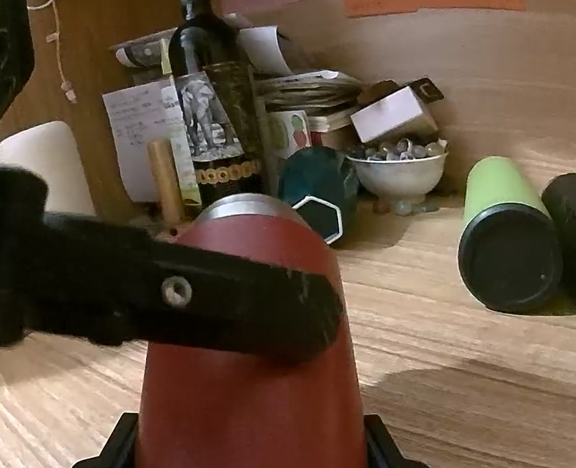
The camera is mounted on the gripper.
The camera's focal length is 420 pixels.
the wine bottle near [209, 96] z-depth (m) = 0.373
